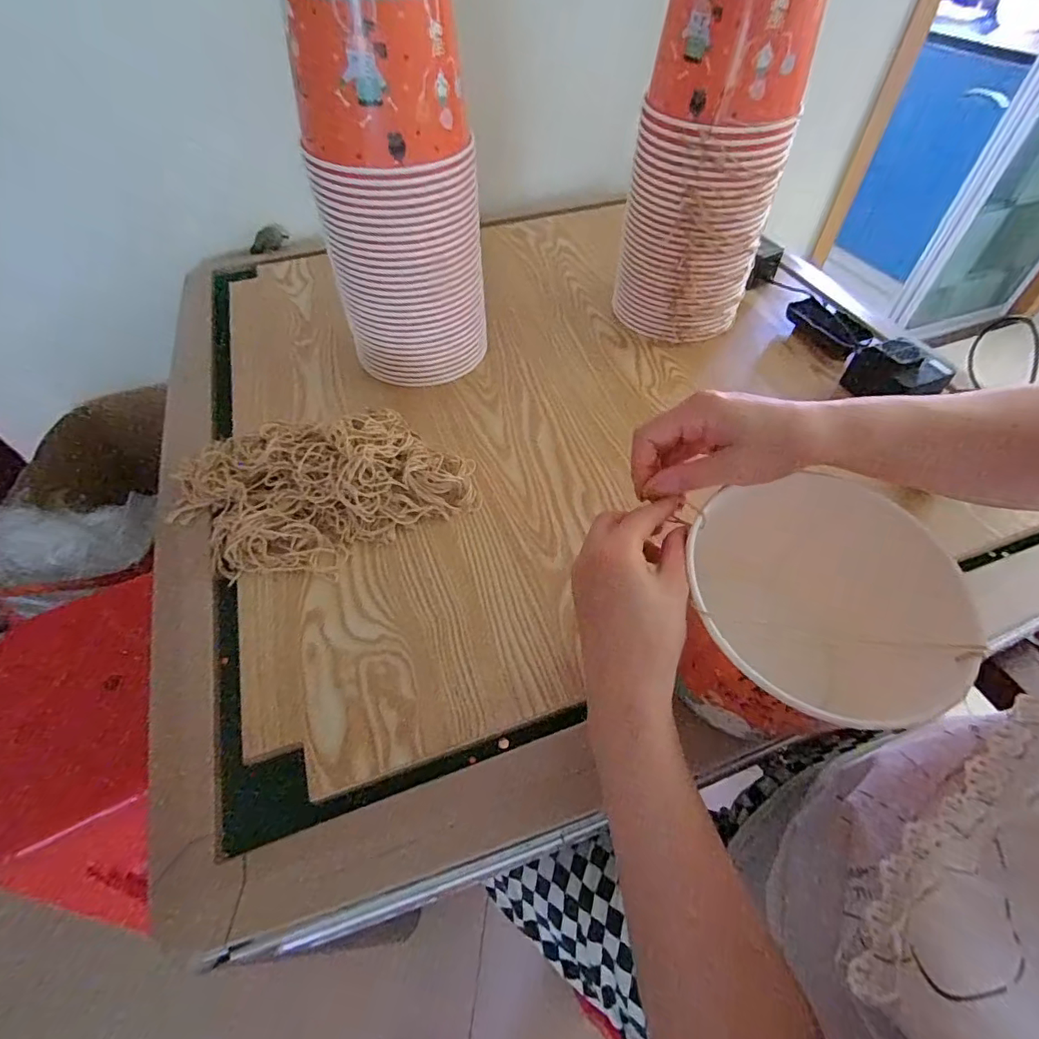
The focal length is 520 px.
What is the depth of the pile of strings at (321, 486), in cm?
49.6
